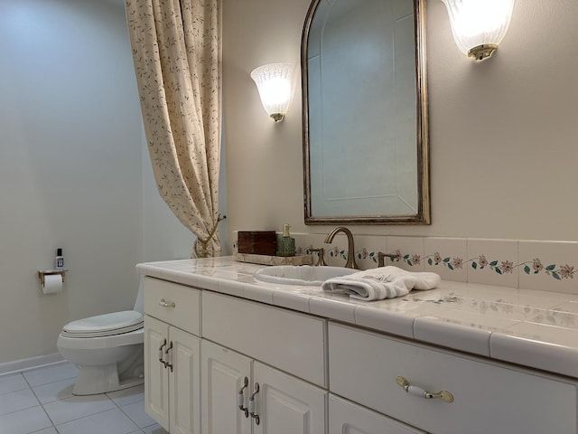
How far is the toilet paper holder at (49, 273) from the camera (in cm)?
282.5
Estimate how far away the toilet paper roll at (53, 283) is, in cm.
277.0
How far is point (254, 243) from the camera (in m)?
1.924
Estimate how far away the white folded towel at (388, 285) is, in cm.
109.6
